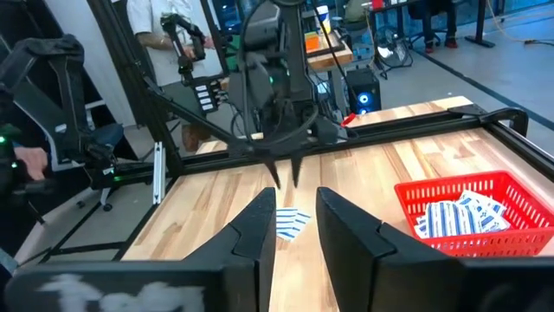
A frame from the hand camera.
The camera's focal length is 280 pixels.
1. What is the projected distance from the fingertips to the red basket at (x=522, y=241) along the approach direction in meters? Just the number.
0.165
2. You're looking through the wrist camera. How would you move to aim straight at the red basket at (x=522, y=241) in meters?
right: 0.269, then down: 0.147
